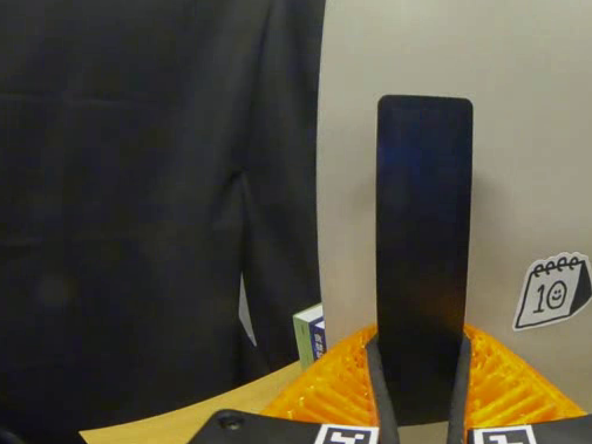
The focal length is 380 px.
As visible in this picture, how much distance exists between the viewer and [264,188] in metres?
1.142

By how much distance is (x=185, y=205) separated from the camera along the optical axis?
3.553 feet

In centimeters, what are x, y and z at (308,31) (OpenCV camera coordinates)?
(0.0, -63.5, 101.2)

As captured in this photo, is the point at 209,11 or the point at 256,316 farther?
the point at 256,316

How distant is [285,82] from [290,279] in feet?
2.152

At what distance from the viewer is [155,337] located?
1.063 metres

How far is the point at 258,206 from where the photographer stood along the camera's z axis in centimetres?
116.4

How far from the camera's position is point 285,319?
3.876 ft

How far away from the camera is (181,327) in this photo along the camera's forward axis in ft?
3.625

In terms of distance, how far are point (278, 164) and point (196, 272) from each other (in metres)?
0.439

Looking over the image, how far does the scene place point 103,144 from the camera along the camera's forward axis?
2.987 ft

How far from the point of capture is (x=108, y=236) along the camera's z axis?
964 mm

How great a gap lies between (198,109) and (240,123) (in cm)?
14.6

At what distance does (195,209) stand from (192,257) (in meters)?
0.157

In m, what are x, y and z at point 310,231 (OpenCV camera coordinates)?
(0.037, 0.030, 1.064)

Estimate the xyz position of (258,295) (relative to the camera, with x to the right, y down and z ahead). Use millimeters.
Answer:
(-131, 269, 1223)

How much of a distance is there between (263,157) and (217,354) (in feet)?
2.375

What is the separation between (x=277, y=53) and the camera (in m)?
1.078

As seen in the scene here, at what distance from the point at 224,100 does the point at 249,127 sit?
12.3cm
